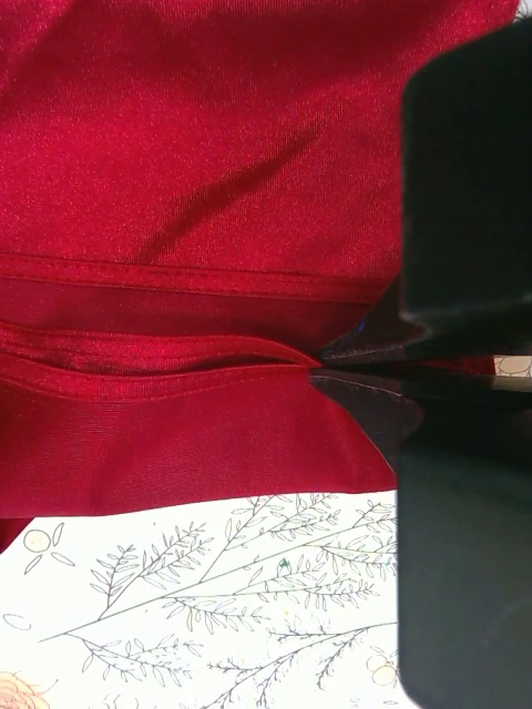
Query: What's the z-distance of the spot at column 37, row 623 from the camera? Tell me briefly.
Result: 160 mm or so.
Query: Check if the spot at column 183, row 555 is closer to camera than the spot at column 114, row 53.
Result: No
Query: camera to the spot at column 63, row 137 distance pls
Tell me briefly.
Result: 126 mm from the camera.
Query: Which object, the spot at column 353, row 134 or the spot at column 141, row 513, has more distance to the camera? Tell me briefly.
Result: The spot at column 141, row 513, by depth.
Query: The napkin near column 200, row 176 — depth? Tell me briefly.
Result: Somewhere near 132 mm.
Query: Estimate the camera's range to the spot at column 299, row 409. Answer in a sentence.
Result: That's 149 mm.
